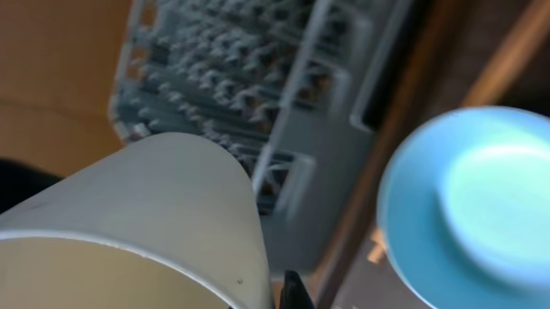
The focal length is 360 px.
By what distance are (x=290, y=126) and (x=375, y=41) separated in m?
0.091

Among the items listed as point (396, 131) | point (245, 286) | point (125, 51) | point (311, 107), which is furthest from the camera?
point (125, 51)

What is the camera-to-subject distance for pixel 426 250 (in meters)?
0.241

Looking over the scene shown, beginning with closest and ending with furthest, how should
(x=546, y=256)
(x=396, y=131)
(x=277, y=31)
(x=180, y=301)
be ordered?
1. (x=180, y=301)
2. (x=546, y=256)
3. (x=396, y=131)
4. (x=277, y=31)

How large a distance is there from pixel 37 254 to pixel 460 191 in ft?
0.800

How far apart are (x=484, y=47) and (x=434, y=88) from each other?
41mm

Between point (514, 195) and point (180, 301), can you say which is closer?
point (180, 301)

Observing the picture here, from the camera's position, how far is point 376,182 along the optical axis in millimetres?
303

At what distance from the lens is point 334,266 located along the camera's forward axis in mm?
322

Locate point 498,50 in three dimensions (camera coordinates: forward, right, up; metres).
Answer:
(0.243, 0.147, 0.068)

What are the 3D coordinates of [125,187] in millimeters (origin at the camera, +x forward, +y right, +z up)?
(75, -31, -7)

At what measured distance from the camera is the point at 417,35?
0.957 feet

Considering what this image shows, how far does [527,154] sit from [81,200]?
24.1cm

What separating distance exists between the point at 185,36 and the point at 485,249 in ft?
1.828

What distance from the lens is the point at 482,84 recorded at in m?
0.246

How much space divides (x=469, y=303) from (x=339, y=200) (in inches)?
5.32

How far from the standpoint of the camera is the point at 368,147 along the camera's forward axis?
1.024ft

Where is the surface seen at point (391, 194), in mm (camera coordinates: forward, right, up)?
(242, 77, -27)

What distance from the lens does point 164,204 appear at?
73 mm

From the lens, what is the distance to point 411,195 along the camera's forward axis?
24.8 cm

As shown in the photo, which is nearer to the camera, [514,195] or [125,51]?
[514,195]

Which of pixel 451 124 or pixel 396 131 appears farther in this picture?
pixel 396 131

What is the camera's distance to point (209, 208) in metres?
0.081
